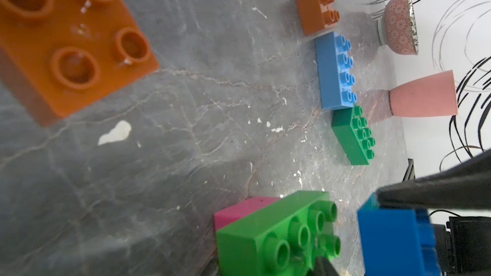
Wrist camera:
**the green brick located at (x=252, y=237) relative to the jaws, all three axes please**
0.5 centimetres to the left / 2.3 centimetres up / 0.8 centimetres back.

